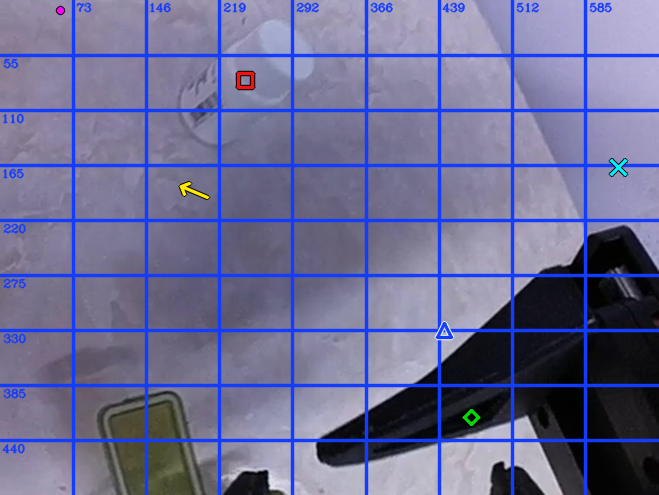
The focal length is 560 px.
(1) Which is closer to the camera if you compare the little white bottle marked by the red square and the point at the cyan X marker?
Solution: the little white bottle marked by the red square
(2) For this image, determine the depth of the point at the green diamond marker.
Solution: approximately 135 millimetres
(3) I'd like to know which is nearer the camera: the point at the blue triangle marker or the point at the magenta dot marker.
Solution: the point at the magenta dot marker
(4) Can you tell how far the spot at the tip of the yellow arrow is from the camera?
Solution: approximately 227 millimetres
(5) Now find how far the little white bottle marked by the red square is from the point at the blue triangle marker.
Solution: approximately 191 millimetres
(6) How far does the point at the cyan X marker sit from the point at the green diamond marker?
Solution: approximately 600 millimetres
